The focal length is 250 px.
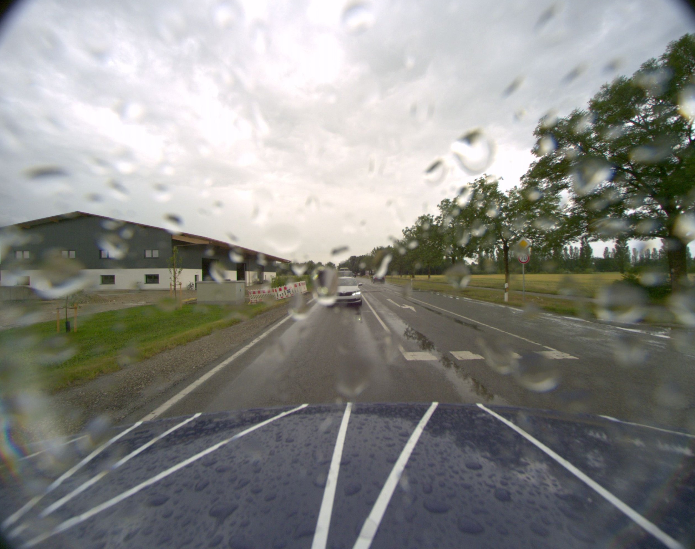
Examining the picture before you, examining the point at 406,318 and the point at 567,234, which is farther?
the point at 567,234

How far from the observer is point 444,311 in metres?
10.5

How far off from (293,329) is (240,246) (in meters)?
41.6

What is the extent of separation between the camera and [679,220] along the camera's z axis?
12533 mm

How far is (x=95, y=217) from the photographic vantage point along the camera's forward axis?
3456 cm

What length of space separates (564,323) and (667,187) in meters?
8.66

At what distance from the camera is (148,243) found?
114ft

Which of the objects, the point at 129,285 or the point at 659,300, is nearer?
the point at 659,300

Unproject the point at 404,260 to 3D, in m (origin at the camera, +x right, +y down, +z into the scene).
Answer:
(15.25, -3.56, 67.42)

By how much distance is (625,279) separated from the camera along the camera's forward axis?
1453 cm

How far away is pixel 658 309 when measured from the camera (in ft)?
37.1

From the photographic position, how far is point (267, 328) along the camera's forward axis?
8.56 metres

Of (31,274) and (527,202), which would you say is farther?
(31,274)

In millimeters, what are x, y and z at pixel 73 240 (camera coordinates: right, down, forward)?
(-36725, -4536, 34496)

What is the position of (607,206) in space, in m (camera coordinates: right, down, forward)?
(17.74, -4.60, 17.01)

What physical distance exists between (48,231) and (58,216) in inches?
136

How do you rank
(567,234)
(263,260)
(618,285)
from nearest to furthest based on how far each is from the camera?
1. (618,285)
2. (567,234)
3. (263,260)

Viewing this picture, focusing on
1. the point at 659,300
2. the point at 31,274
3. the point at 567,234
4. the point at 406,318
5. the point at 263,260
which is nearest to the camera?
the point at 406,318

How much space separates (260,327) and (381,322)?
4.18 meters

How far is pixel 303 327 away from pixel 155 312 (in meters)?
11.9

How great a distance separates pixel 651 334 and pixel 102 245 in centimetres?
5010

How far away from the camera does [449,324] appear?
814cm

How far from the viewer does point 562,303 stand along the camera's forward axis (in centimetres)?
1318
